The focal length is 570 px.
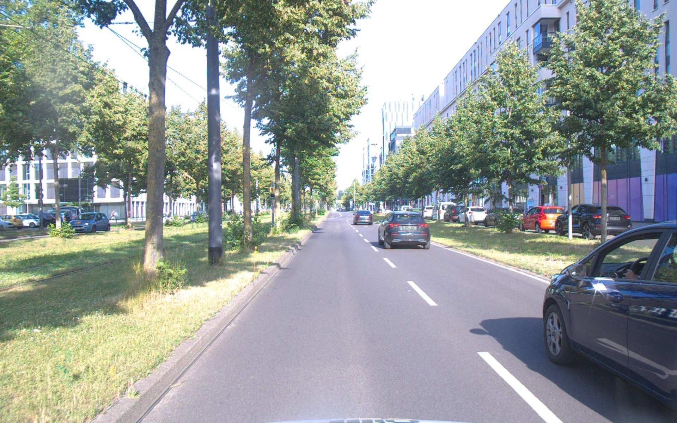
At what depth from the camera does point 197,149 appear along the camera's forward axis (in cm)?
4748

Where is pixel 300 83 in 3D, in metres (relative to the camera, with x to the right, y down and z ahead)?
(-2.01, -5.49, 26.26)

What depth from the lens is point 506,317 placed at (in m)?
8.15

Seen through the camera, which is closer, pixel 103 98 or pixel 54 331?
pixel 54 331

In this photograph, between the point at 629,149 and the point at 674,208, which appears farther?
the point at 674,208

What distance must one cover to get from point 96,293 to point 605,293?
831 cm

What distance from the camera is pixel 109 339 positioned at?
6.22 meters

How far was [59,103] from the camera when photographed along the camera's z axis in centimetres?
2942

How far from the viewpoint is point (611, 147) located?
1976 cm

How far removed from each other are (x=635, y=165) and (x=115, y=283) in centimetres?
4050

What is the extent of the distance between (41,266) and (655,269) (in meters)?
14.1

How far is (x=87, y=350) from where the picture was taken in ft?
18.6

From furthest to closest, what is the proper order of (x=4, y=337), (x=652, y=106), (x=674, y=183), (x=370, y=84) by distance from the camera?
(x=674, y=183) > (x=370, y=84) > (x=652, y=106) > (x=4, y=337)

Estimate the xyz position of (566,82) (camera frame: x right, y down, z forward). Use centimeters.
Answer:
(742, -400, 1901)

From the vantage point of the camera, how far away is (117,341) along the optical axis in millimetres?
6016

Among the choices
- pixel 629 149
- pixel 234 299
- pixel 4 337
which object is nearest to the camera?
pixel 4 337

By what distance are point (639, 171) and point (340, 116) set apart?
26432 mm

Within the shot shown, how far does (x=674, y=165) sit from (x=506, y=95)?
53.9 ft

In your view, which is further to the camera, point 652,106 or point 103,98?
point 103,98

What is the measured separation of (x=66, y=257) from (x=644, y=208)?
3802cm

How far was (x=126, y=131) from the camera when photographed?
31.3 metres

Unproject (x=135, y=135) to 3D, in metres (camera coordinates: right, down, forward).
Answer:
(-13.66, -4.55, 37.32)

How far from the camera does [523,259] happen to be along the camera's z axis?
15.6 meters
